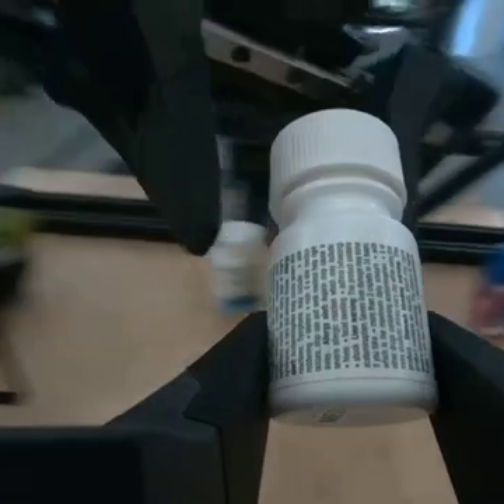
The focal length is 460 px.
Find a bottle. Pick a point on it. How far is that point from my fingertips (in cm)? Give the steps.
Where the fingertips would meet: at (347, 335), depth: about 11.0 cm
Bottle: at (346, 303), depth: about 8.6 cm
Ahead = object depth - fingertip depth = 8.6 - 11.0 = -2.4 cm
Right of the fingertips: about -0.2 cm
Down from the fingertips: about -1.0 cm
Distance = sqrt(ahead^2 + right^2 + down^2) = sqrt((-2.4)^2 + (-0.2)^2 + (-1.0)^2) = 2.6 cm
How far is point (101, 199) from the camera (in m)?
0.590
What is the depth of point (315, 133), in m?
0.106
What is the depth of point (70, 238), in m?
0.540
